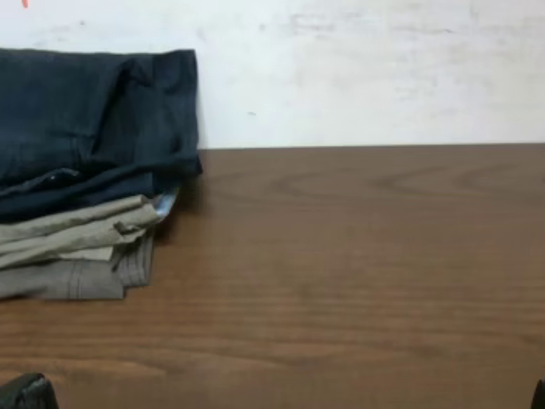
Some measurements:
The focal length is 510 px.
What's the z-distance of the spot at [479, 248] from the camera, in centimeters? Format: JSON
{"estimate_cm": 43.0}
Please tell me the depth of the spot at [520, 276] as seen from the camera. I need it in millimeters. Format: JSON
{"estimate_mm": 397}
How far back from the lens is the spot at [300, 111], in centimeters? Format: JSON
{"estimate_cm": 59.2}
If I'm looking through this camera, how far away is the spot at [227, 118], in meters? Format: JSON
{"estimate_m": 0.591}
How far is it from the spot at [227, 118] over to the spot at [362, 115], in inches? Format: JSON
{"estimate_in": 6.3}
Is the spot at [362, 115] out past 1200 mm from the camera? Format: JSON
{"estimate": false}
